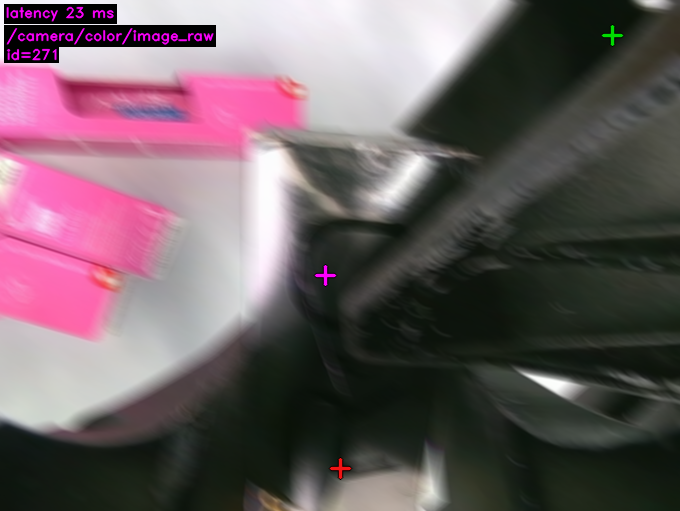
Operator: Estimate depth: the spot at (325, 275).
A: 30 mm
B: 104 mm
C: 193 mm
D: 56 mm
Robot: B
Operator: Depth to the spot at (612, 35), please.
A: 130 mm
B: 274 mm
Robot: A
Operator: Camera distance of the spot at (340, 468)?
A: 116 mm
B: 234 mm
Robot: A
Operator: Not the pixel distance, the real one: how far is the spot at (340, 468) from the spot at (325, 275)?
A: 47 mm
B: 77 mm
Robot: A
